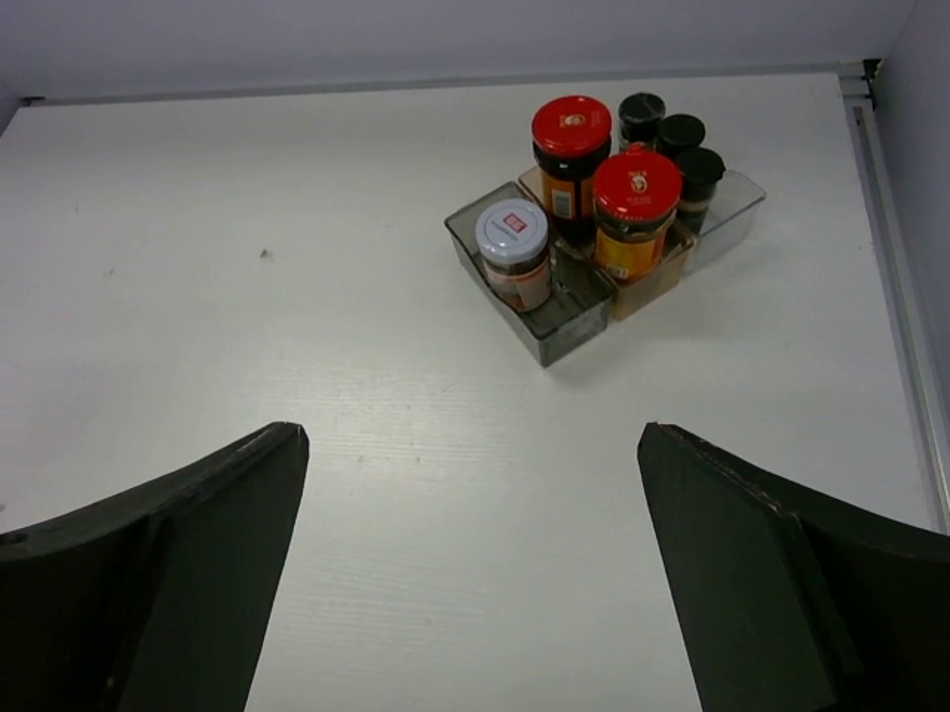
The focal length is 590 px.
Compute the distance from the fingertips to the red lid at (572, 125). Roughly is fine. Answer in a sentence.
The straight-line distance between the gripper tips and the red lid at (572, 125) is 397 millimeters.
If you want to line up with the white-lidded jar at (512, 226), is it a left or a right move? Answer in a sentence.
The lateral correction needed for the white-lidded jar at (512, 226) is to the right.
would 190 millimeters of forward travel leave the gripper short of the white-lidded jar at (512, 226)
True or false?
true
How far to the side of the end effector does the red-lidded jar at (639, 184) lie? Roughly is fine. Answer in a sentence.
The TCP must translate sideways to align with the red-lidded jar at (639, 184), by 125 millimeters right.
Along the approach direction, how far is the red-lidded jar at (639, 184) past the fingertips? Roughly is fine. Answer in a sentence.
Projected onto the approach axis, the distance from the fingertips to the red-lidded jar at (639, 184) comes to 301 millimeters.
